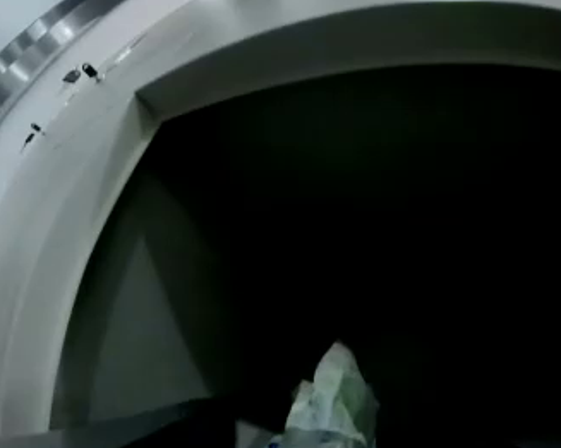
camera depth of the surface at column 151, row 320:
16cm.
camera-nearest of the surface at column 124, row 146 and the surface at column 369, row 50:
The surface at column 369, row 50.
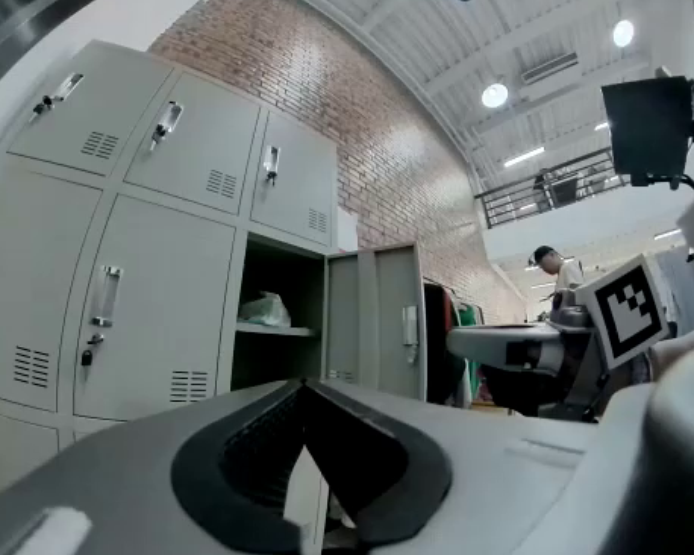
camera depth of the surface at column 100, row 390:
21cm.
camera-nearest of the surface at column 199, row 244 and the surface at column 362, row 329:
The surface at column 199, row 244.
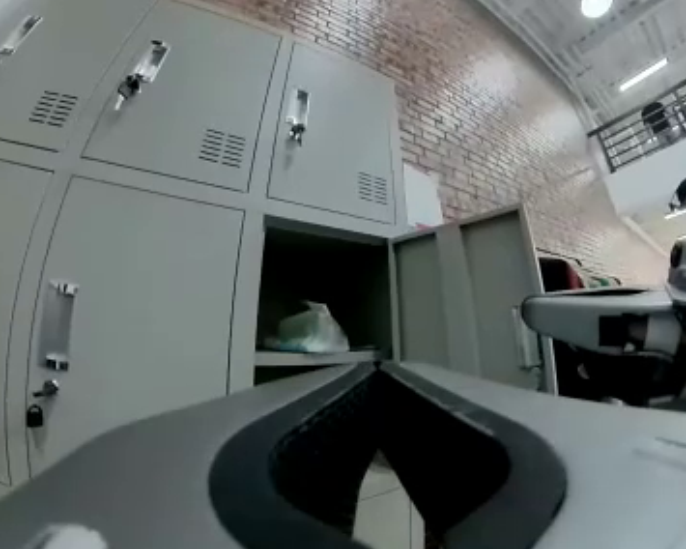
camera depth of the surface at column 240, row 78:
46cm.
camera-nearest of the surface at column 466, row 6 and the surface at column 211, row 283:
The surface at column 211, row 283.
